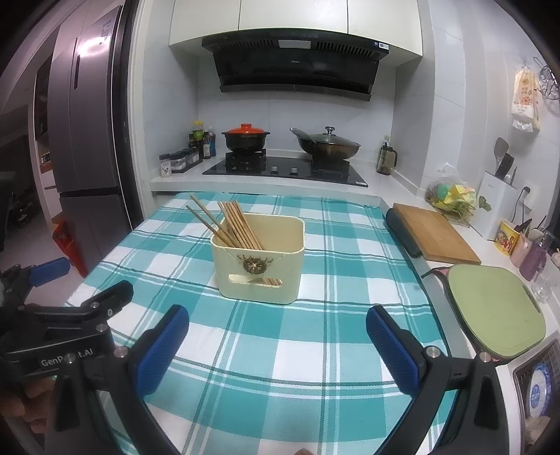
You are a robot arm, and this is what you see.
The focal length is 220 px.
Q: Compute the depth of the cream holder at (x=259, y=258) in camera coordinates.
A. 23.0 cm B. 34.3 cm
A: B.
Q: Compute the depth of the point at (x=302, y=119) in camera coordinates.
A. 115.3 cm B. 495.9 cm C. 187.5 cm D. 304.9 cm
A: A.
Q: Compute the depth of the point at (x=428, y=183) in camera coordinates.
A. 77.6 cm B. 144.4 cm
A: A.
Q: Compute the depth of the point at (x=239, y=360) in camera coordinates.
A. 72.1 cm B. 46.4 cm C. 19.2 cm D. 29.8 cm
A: D.
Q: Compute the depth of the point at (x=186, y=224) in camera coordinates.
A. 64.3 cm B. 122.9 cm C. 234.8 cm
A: A.
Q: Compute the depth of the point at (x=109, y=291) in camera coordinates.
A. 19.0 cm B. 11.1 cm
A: B.
